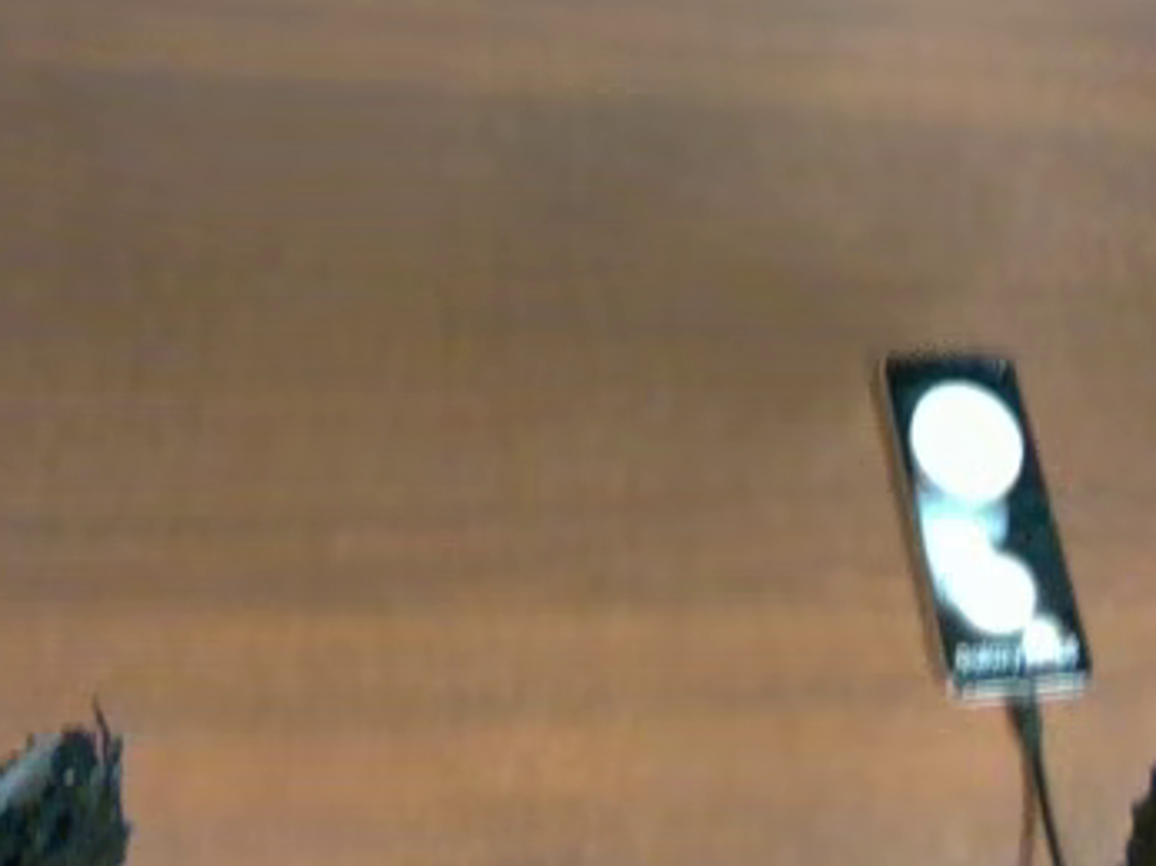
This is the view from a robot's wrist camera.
**What's the camera depth reading for the phone?**
The distance between the camera and the phone comes out to 510mm.

**How long is the phone in reality?**
The estimate for the length of the phone is 171mm.

